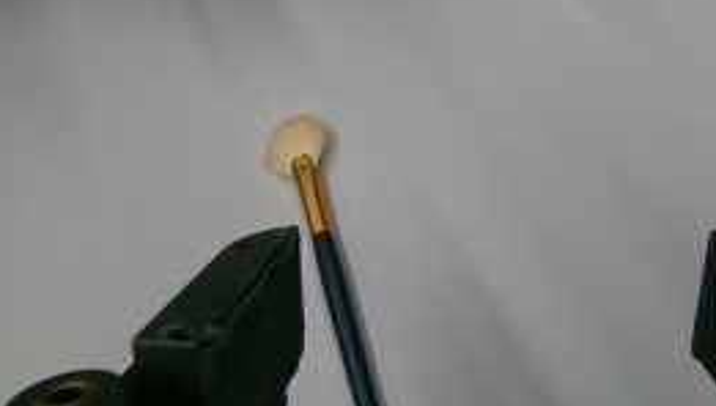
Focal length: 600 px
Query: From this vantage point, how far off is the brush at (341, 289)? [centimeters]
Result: ~19.5 centimeters
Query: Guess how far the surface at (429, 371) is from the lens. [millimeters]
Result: ~178 millimeters
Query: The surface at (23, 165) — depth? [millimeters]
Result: ~265 millimeters
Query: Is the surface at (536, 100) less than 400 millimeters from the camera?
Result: Yes
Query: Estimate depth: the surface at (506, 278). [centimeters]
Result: ~18.8 centimeters
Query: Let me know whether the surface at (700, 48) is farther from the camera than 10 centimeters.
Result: Yes
